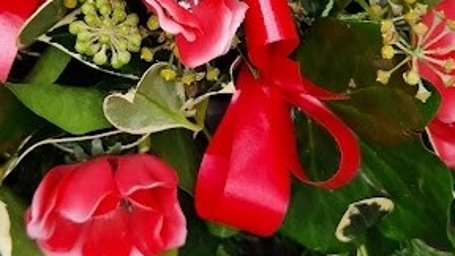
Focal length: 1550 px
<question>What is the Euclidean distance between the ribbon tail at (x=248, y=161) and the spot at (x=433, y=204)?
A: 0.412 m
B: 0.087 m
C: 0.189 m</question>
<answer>B: 0.087 m</answer>
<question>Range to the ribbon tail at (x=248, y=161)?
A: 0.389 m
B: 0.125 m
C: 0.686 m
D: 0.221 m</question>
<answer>C: 0.686 m</answer>
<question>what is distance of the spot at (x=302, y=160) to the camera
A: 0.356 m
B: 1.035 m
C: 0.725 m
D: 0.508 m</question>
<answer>C: 0.725 m</answer>
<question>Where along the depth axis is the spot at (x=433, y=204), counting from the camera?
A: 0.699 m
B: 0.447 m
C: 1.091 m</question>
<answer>A: 0.699 m</answer>
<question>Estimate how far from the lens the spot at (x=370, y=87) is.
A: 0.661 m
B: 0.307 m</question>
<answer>A: 0.661 m</answer>
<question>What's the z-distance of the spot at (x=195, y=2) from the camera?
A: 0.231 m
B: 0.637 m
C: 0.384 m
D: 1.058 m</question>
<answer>B: 0.637 m</answer>
